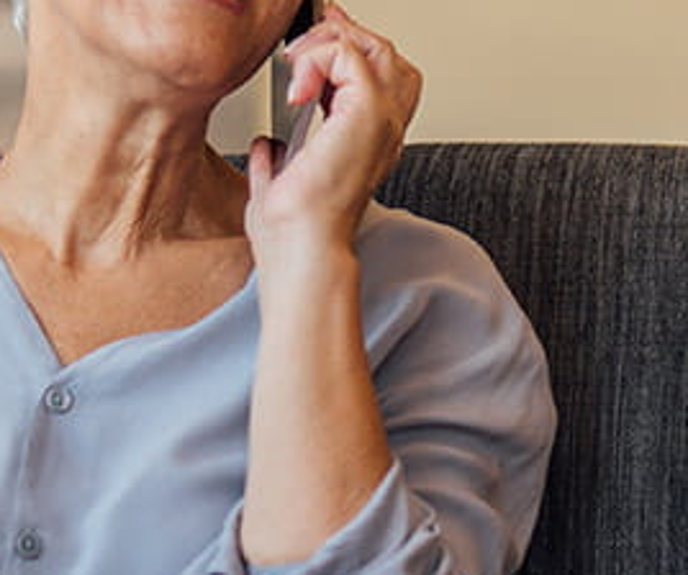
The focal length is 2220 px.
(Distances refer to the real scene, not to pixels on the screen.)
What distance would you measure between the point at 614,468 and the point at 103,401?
0.37 meters

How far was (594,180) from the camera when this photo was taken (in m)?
1.61

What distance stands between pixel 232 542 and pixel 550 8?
3.64 meters

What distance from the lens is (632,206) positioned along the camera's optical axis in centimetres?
159

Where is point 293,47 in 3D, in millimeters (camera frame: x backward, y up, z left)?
(-1468, 158, 33)

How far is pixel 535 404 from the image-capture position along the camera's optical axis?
145 centimetres

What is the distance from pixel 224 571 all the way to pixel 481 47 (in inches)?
139

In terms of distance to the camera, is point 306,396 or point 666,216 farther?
point 666,216

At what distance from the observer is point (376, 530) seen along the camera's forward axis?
1.27 m

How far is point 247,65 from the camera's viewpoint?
1486 mm

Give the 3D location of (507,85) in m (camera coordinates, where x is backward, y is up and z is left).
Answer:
(-4.78, 0.43, -0.35)

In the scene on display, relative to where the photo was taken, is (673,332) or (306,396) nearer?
(306,396)

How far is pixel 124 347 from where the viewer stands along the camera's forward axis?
1.40 metres

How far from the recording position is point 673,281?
157 centimetres

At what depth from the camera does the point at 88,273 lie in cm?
148

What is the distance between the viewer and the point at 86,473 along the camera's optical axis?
137 cm

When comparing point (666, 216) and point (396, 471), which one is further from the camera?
point (666, 216)

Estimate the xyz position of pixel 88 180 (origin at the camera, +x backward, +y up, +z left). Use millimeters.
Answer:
(-1490, 72, 172)

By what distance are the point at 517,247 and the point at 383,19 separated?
305 cm

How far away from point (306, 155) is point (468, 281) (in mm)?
159

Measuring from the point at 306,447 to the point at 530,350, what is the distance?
233 mm
